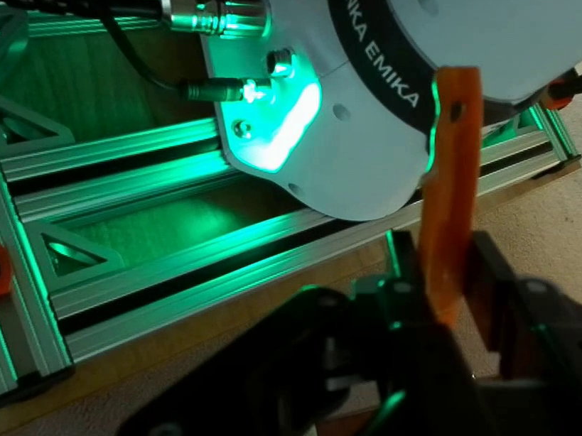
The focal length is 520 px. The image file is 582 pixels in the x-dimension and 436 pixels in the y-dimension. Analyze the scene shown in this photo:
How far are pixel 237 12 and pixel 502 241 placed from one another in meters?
1.36

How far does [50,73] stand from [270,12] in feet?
0.49

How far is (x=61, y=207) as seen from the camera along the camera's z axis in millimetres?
289

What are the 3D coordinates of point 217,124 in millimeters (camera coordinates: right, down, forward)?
(-47, -60, 339)

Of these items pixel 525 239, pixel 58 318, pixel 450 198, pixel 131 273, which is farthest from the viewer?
pixel 525 239

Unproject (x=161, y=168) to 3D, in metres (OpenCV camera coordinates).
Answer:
(-0.076, -0.029, 0.316)

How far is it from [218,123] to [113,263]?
10.9 centimetres

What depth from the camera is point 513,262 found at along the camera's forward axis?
57.88 inches

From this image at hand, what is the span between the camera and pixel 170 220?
13.62 inches

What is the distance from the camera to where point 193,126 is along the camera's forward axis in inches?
13.07

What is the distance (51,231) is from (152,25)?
6.90 inches

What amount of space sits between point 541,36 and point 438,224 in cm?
11.1

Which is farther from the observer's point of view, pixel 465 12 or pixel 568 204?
pixel 568 204

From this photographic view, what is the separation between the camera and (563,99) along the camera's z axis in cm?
49.0

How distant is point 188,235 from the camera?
1.142 ft

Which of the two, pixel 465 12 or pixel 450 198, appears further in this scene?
pixel 465 12

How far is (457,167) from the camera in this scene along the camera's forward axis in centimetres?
14.9

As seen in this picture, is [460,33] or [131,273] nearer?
[460,33]

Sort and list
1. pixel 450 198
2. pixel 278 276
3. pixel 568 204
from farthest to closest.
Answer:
pixel 568 204, pixel 278 276, pixel 450 198

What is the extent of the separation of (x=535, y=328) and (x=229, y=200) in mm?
282

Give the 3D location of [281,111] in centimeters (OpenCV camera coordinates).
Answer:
(-0.5, -6.3, 30.8)

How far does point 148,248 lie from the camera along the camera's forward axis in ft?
1.10

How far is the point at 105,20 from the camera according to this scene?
273mm
